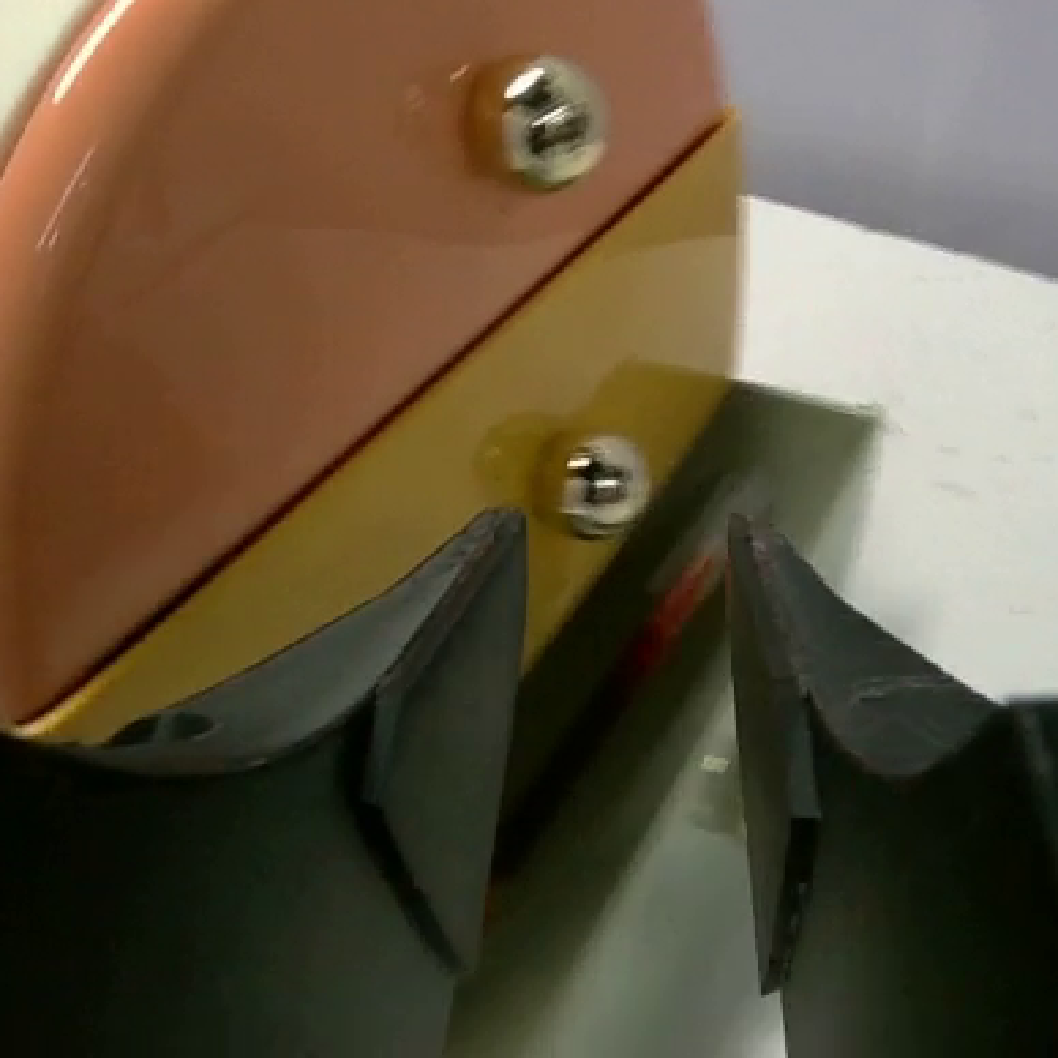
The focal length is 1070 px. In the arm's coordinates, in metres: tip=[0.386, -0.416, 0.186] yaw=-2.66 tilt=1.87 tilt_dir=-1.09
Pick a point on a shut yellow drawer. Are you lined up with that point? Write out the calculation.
Shut yellow drawer: at (481, 464)
Spot straight below the gripper: (636, 879)
Error right in the picture ≈ -0.028 m
Error up in the picture ≈ 0.041 m
Picture right, in the arm's axes = (cos(yaw), sin(yaw)) = (cos(-2.66), sin(-2.66)) = (-0.886, -0.463)
Picture up, in the arm's axes = (-sin(yaw), cos(yaw)) = (0.463, -0.886)
Move = error right × picture right + error up × picture up = -0.028 × (-0.886, -0.463) + 0.041 × (0.463, -0.886) = (0.044, -0.023) m
Goal = tip + move = (0.386, -0.416) + (0.044, -0.023) = (0.430, -0.439) m
Distance to move = √(0.044² + (-0.023)²) = 0.050 m
Lined up (within 0.02 m)? 0.050 ≥ 0.02, so no
